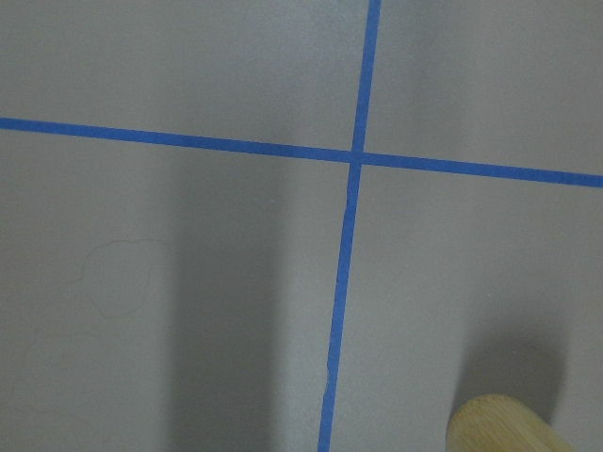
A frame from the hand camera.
Work out how far pixel [475, 201] is from the camera's viewpoint. Use cm. Roughly is fine. Say it as you would aloud.
thirty-six centimetres
Estimate depth: pixel [46, 111]. Use cm. Roughly is fine. Say it as you would aloud.
thirty-nine centimetres
I want to know how far pixel [428, 61] is from the camera. Use cm. Roughly is fine. Say it as you would aloud.
thirty-seven centimetres
Calculate the distance from pixel [428, 61] to pixel [116, 111]. Use cm. Roughly is fine. Say it as you would aloud.
twenty-seven centimetres
What is the depth value of pixel [351, 284] in cm? Roughly is fine. Say it as you would aloud.
thirty-seven centimetres
